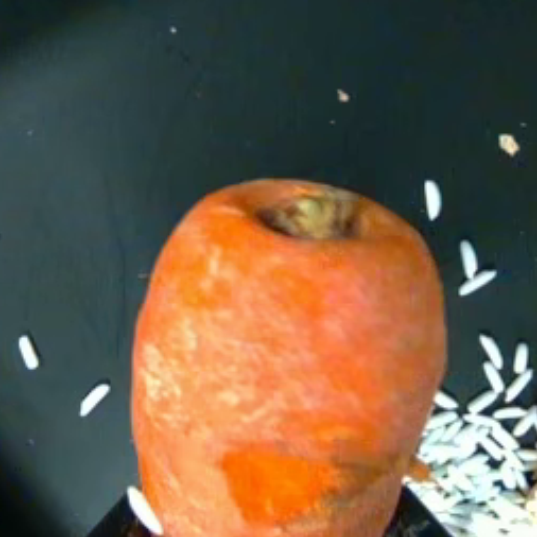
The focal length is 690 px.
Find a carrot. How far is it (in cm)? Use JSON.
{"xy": [289, 340], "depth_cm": 6.7}
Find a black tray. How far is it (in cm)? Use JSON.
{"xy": [100, 73], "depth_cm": 10.7}
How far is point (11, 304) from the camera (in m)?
0.116
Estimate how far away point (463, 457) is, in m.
0.126
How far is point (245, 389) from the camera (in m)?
0.068
